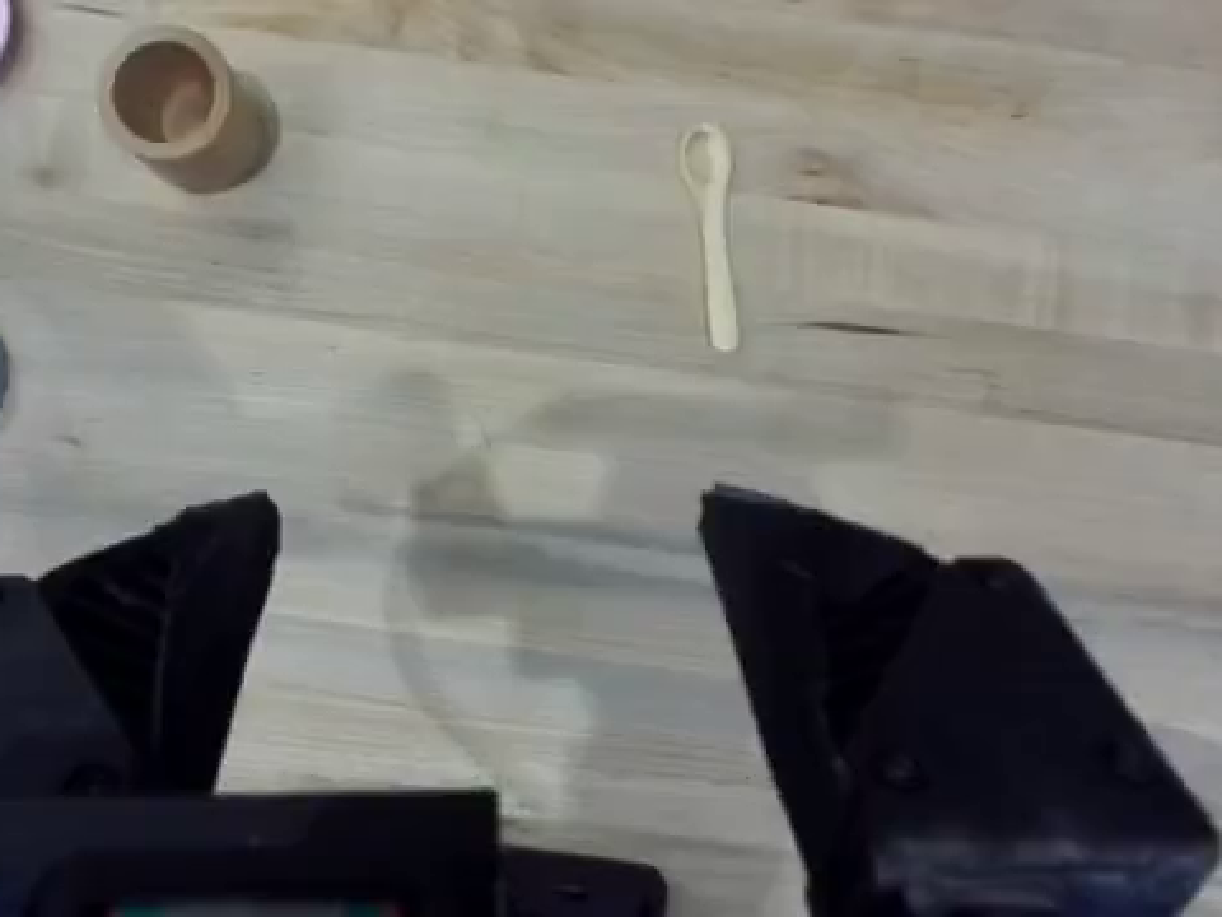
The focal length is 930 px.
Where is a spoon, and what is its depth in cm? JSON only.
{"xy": [706, 149], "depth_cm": 45.8}
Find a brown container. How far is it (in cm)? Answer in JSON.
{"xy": [192, 115], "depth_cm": 44.0}
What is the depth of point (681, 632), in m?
0.463
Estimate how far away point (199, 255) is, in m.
0.456
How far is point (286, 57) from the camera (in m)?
0.455
